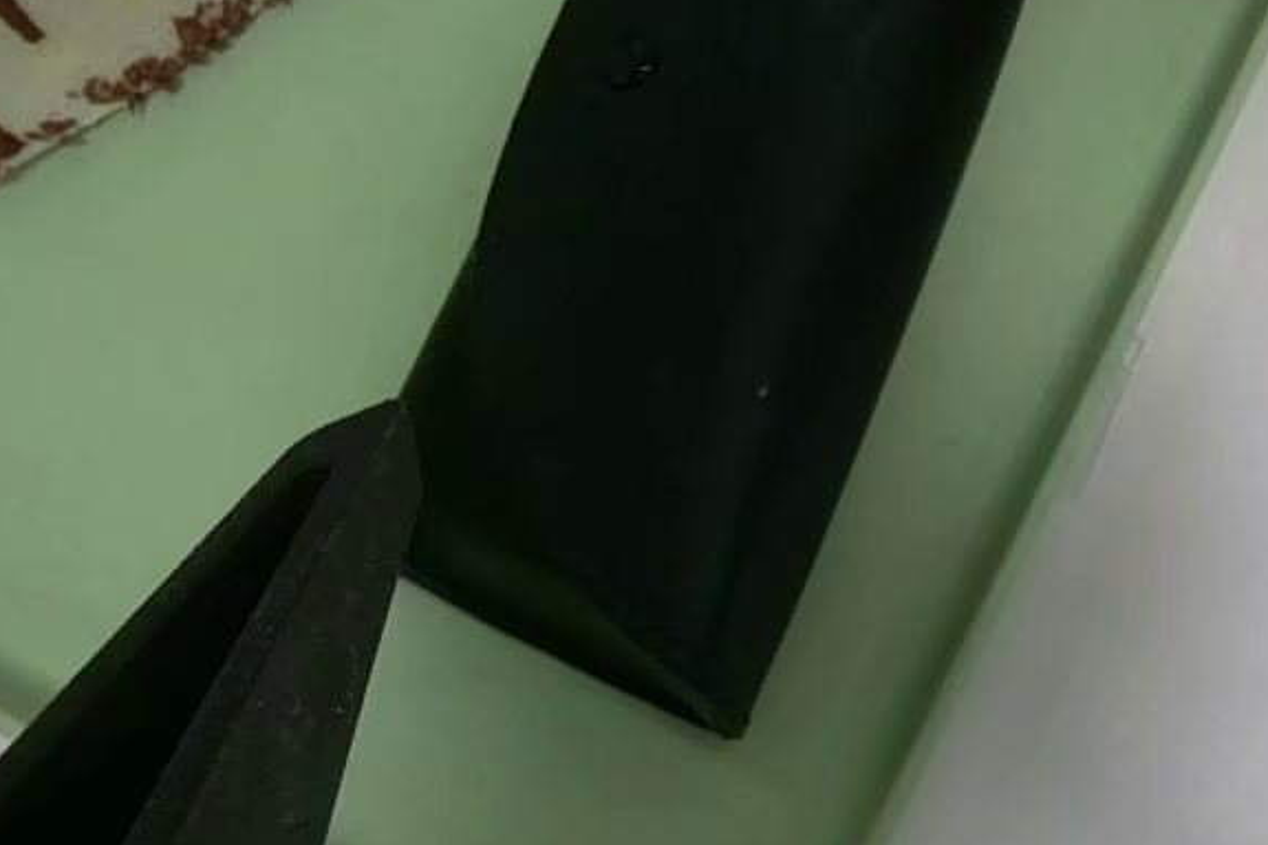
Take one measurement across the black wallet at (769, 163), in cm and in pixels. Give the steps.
True size ≈ 6.7 cm
Endpoints: (537, 71), (939, 232)
Size in pixels = √((939 − 537)² + (232 − 71)²) = 433 px
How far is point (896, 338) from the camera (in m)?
0.223
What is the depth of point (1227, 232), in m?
0.248
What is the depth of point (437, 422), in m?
0.216
